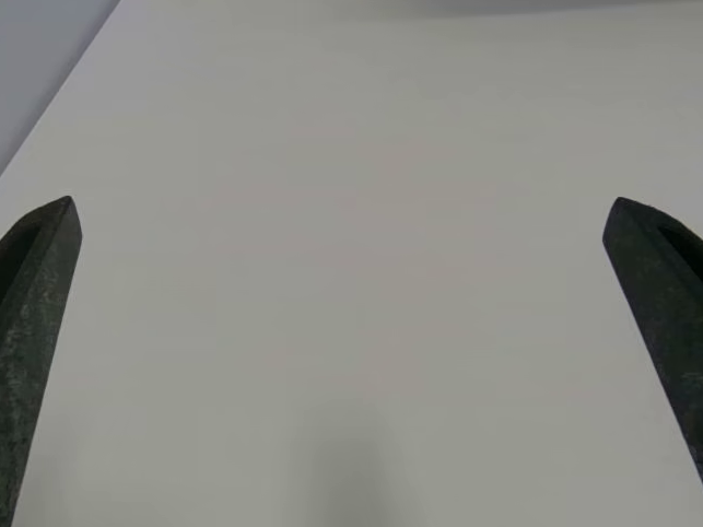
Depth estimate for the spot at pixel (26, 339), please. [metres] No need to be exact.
0.09 metres
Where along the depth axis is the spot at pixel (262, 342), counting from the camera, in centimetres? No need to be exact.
28 centimetres
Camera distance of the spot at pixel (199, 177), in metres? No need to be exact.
0.35 metres
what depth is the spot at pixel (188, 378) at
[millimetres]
271 millimetres
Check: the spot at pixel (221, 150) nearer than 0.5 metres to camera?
Yes
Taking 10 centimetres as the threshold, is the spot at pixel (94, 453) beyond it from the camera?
Yes
